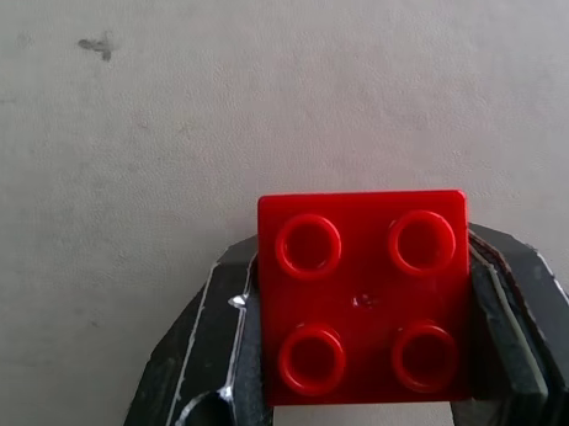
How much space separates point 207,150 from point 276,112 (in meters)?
0.019

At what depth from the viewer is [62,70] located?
0.397ft

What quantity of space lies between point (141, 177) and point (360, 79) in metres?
0.058

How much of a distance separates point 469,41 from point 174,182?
82 millimetres

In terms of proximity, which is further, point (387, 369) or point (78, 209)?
point (78, 209)

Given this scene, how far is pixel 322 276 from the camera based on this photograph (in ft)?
0.234

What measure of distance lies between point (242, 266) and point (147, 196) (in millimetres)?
47

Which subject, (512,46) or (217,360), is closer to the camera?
(217,360)

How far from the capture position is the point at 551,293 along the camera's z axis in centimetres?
6.4

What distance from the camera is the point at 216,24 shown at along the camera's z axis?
12.1cm

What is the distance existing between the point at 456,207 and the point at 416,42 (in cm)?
6.5

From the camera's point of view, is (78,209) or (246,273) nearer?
(246,273)

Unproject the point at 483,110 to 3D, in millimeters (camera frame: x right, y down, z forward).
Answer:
(50, -26, 117)

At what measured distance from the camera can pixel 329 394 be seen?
7.3 centimetres

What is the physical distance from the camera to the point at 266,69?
11.9cm

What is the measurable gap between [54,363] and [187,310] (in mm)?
57

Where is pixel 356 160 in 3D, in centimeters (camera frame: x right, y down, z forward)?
(1.7, -1.3, 11.6)

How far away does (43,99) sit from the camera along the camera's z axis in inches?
4.73

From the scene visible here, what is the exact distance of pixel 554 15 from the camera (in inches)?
4.76

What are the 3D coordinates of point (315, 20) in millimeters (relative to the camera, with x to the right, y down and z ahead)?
(8, -49, 121)

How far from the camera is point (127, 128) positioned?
0.388 ft
